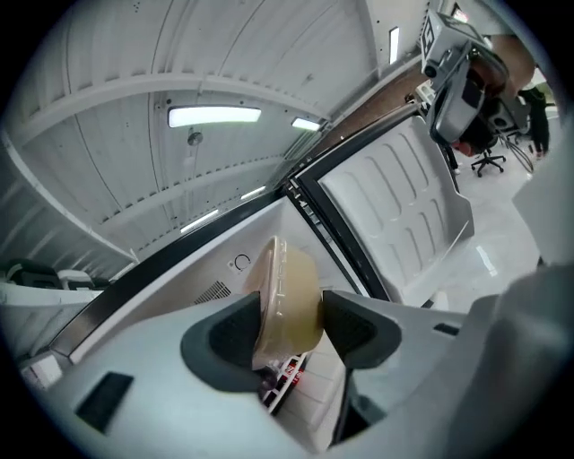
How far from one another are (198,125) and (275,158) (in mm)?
2976

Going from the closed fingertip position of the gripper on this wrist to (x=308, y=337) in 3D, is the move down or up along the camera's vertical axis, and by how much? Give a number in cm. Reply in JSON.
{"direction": "down", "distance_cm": 2.7}

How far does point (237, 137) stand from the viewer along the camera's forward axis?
2210 millimetres

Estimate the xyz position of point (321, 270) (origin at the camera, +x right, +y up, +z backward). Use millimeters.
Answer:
(75, -102, -303)

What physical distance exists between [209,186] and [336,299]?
372.9 cm

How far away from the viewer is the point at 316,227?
0.874 ft

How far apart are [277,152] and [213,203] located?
8.669 feet

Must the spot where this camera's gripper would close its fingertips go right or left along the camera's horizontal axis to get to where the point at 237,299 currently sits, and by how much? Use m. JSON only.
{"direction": "left", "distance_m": 0.039}

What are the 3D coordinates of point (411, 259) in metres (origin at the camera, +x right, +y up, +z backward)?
(0.307, -0.083, -0.268)

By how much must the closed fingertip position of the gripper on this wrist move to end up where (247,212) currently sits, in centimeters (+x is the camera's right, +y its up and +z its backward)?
(-7.0, 7.6, -8.6)

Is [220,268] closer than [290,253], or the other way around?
[290,253]

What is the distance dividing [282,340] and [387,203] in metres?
0.30

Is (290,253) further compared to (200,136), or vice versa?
(200,136)

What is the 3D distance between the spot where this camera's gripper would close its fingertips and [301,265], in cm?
2.1

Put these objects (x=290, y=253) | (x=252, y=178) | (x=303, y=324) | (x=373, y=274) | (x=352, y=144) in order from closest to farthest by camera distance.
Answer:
(x=303, y=324) → (x=290, y=253) → (x=352, y=144) → (x=373, y=274) → (x=252, y=178)

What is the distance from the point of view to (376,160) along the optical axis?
0.23 meters

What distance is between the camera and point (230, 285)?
0.32 m

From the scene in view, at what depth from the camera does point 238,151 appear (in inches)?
103.41

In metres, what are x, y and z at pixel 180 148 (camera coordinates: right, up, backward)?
(-1.597, 1.158, -1.507)

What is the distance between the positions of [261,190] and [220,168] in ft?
7.96

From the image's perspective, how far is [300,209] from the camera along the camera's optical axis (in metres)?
0.27

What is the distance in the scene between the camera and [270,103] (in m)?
1.85

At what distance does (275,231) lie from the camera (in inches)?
12.41

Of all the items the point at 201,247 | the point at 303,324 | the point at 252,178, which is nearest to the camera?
the point at 303,324

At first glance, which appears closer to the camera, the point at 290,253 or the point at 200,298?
the point at 290,253

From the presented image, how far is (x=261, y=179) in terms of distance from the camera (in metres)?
4.87

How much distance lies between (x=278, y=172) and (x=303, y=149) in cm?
129.7
